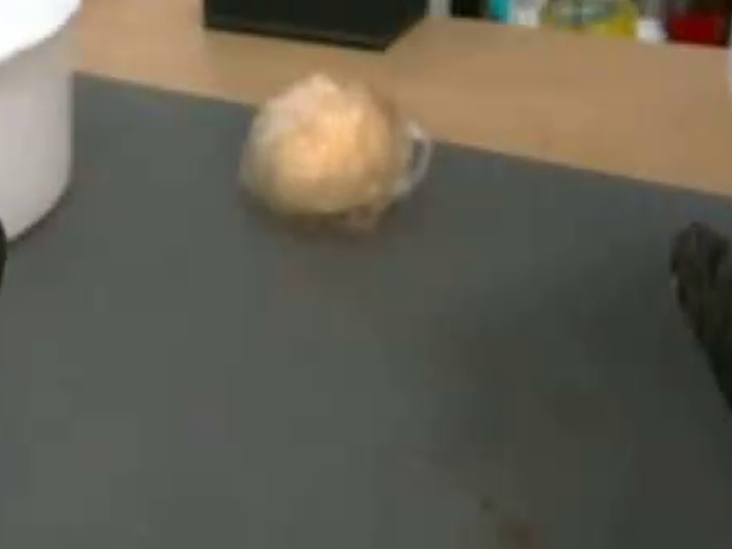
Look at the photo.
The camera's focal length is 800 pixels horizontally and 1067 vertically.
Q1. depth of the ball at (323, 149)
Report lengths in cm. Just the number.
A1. 45.8

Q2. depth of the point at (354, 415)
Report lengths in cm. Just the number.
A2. 36.3

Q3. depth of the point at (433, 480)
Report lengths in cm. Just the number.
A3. 33.5

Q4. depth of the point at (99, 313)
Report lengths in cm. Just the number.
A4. 42.4

